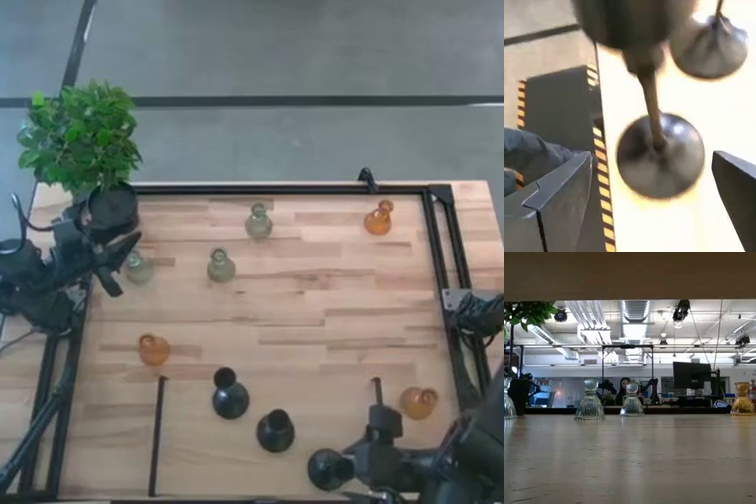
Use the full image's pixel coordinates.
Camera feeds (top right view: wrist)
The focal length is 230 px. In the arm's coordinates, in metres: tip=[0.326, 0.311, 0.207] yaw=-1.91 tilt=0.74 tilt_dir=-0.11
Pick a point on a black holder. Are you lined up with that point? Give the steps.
Black holder: at (659, 155)
Going straight down, the gripper lands at: (665, 177)
Error right in the image ≈ -0.003 m
Error up in the image ≈ 0.014 m
Image right, in the arm's axes = (cos(yaw), sin(yaw)) = (cos(-1.91), sin(-1.91)) = (-0.333, -0.943)
Image up, in the arm's axes = (-sin(yaw), cos(yaw)) = (0.943, -0.333)
Move = error right × image right + error up × image up = -0.003 × (-0.333, -0.943) + 0.014 × (0.943, -0.333) = (0.014, -0.002) m
Target = tip + move = (0.326, 0.311) + (0.014, -0.002) = (0.340, 0.309) m
Length of the move = √(0.014² + (-0.002)²) = 0.014 m
Lined up (within 0.02 m)? 0.014 < 0.02, so yes
